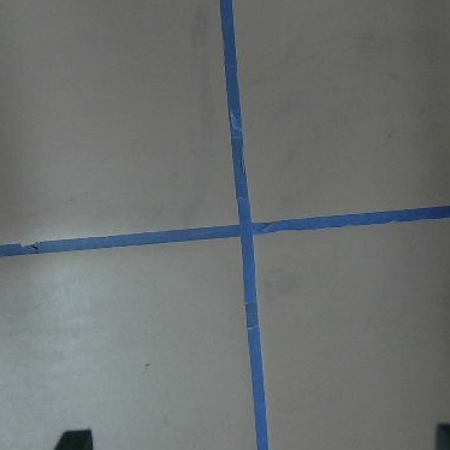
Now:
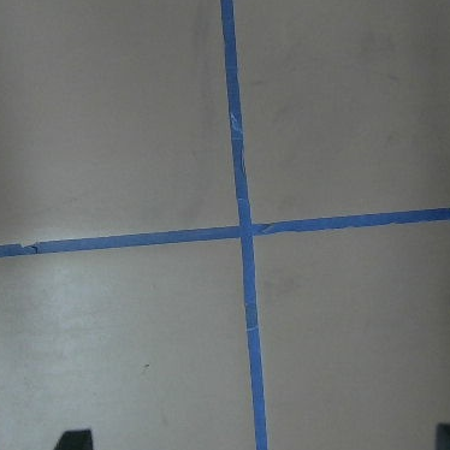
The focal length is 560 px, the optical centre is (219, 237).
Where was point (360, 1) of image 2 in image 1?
[359, 0]
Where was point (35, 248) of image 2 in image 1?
[35, 248]
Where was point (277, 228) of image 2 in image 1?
[277, 226]
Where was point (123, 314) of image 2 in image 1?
[123, 314]
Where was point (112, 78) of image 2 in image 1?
[111, 78]
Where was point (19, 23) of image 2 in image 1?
[18, 23]
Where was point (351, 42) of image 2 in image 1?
[351, 41]
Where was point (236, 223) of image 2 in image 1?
[236, 222]
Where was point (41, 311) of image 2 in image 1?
[41, 310]
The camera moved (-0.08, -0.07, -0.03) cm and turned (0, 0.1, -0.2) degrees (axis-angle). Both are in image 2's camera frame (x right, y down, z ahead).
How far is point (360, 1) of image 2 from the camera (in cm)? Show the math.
In image 1: (359, 0)
Lens distortion: small
Without the rotation = (359, 0) rotated by (0, -0.1, 0.2) degrees = (359, 1)
Disparity in x = 359 − 360 = -1 px, too small to triangulate
Depth by eye ≈ 45.2 cm
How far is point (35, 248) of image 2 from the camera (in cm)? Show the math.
In image 1: (35, 248)
Lens distortion: small
Without the rotation = (35, 248) rotated by (0, -0.1, 0.2) degrees = (34, 247)
Disparity in x = 34 − 35 = -1 px, too small to triangulate
Depth by eye ≈ 47.8 cm
